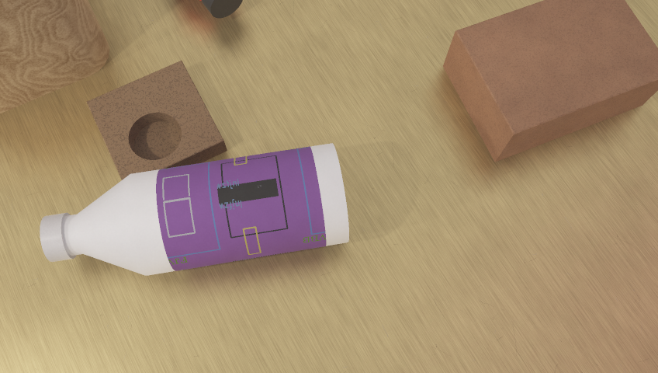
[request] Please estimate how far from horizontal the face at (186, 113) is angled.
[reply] About 0 deg
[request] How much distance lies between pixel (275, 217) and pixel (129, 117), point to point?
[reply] About 148 millimetres
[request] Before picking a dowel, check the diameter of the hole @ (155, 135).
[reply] About 38 millimetres
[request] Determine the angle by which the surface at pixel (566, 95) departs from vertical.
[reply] About 90 deg
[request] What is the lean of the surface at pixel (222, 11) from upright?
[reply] About 0 deg
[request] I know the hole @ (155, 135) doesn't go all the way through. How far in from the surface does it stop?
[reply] About 14 millimetres
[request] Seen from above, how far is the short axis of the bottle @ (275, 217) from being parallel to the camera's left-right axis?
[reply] About 77 deg
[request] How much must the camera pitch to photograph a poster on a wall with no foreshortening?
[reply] About 69 deg
